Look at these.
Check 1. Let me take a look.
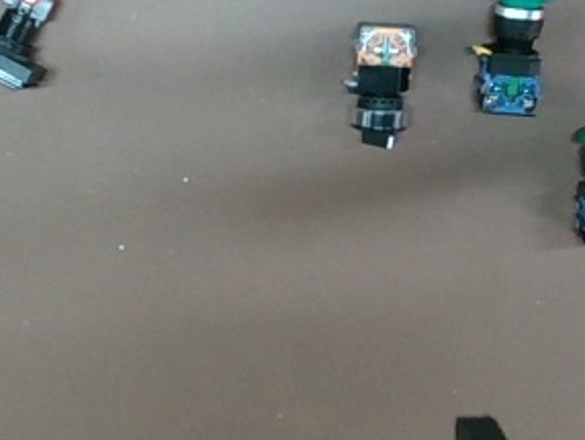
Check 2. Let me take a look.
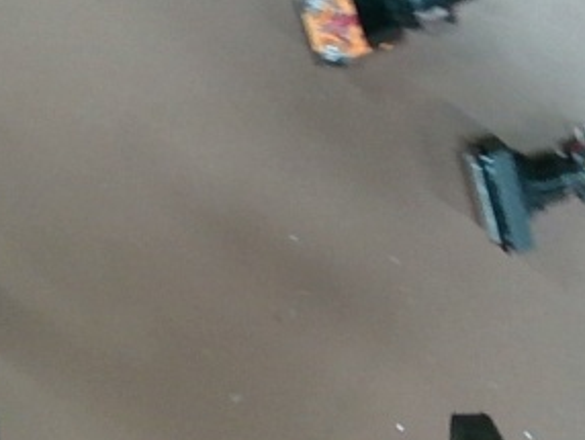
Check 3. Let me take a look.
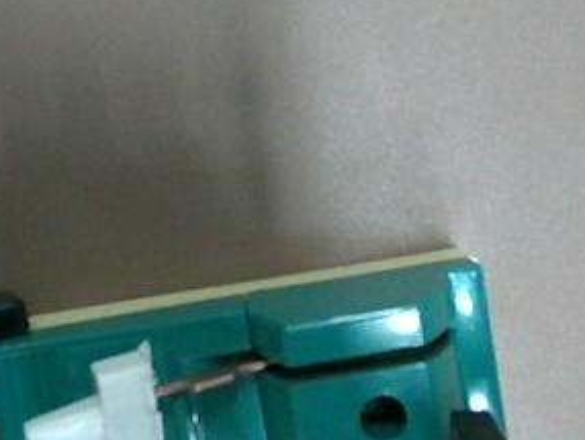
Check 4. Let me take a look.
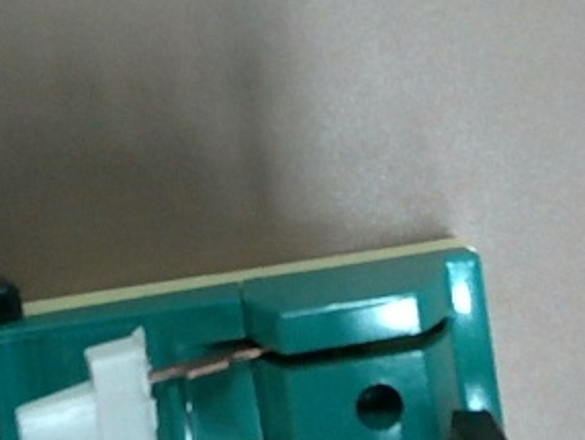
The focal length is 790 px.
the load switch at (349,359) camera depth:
5.9 inches
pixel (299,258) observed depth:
7.6 inches
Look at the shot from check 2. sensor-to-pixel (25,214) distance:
17.8 inches
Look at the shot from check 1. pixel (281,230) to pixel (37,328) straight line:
7.6 inches
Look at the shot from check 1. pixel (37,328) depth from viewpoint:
22.6 inches
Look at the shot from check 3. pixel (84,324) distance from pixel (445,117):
3.9 inches
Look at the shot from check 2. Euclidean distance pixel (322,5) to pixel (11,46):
7.1 inches
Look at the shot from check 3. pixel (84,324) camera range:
6.9 inches
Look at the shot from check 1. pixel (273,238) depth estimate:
21.5 inches
